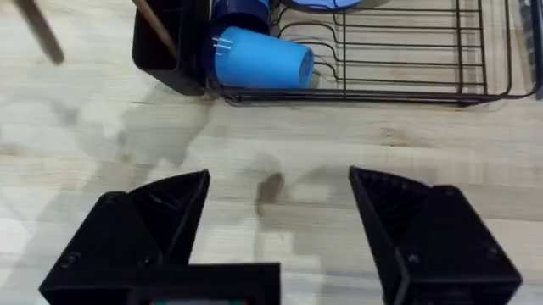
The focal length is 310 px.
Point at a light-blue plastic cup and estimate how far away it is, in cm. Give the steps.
Location: (263, 62)
Endpoints: (210, 54), (313, 64)
Span in pixels = sqrt((313 - 210)^2 + (64 - 54)^2) = 103 px
Physical span ≈ 12.3 cm
Distance from the camera = focal length * physical span / span in pixels = 310 * 12.3 / 103 = 37.0 cm
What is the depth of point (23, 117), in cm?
46.7
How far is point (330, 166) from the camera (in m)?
0.434
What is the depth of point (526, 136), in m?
0.427
